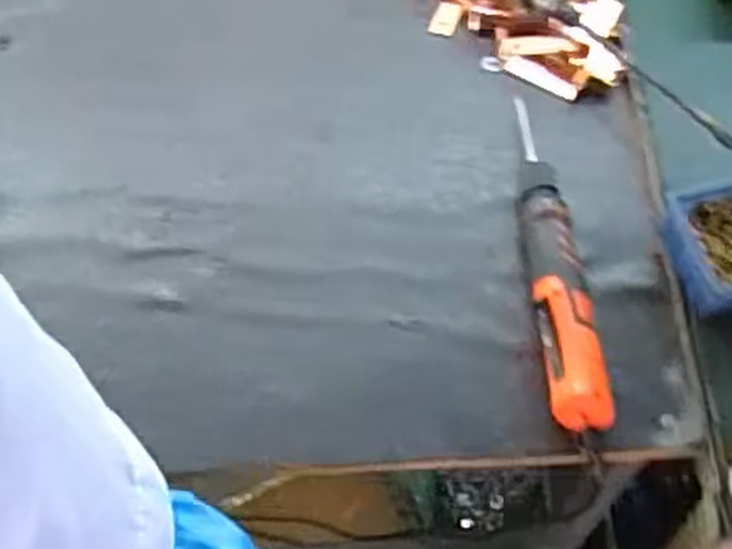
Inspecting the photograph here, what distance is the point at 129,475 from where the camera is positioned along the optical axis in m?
0.293

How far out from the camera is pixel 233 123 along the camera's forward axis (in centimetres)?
82.2

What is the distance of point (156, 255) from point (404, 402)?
0.799ft

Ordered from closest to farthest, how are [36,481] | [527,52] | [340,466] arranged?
[36,481] → [340,466] → [527,52]

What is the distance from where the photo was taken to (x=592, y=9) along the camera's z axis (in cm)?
87.1

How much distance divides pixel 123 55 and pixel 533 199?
409mm

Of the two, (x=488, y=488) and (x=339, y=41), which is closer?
(x=339, y=41)

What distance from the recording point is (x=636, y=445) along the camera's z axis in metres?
0.665

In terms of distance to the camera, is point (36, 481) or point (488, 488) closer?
point (36, 481)

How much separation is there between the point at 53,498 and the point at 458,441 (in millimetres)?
471

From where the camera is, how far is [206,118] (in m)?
0.830

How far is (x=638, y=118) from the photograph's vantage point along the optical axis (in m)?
0.800

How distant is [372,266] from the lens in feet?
2.515

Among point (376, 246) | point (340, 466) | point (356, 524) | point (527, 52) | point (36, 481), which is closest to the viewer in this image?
point (36, 481)

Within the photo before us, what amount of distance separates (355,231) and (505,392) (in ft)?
0.634

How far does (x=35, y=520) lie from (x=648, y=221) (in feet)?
2.116

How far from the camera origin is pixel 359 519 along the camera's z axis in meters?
1.198

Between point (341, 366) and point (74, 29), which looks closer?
point (341, 366)

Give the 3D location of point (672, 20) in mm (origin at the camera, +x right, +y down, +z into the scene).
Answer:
(306, -254, 892)

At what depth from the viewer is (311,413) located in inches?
26.93

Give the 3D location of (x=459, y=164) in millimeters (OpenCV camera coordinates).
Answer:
(82, -96, 797)

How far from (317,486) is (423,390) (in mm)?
543

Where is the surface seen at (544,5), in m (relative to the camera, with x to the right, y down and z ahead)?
(0.166, -0.250, 0.839)
